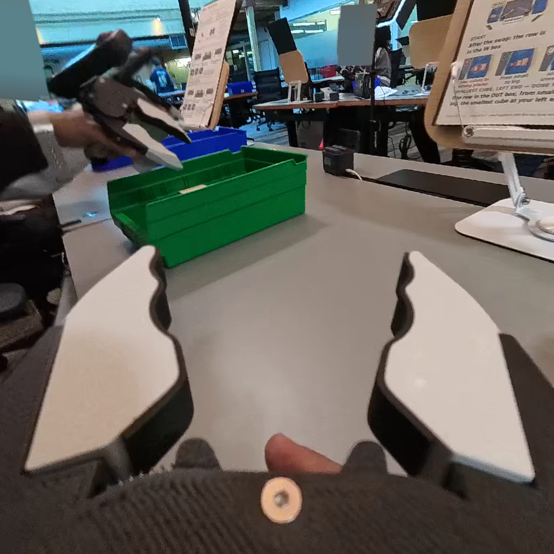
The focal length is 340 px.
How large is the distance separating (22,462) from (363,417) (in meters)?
0.23

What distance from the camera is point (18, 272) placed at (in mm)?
987

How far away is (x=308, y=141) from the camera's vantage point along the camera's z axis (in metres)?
3.53

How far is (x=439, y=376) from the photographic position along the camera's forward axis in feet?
0.25

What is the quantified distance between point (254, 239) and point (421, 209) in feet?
0.93

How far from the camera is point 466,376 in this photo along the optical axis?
0.247ft

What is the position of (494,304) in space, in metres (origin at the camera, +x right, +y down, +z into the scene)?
(0.218, 0.027, 0.337)

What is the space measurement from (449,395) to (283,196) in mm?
517

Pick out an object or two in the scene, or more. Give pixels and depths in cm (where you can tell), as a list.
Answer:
- cube (192, 189)
- grey table (317, 298): 38.5 cm

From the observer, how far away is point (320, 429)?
250 mm

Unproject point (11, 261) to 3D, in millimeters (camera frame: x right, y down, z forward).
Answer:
(-747, -46, 973)

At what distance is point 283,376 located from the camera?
297 mm

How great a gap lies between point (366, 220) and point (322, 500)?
53.8cm

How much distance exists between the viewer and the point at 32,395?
7.1 cm

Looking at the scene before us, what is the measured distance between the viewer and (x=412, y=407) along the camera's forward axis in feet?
0.23
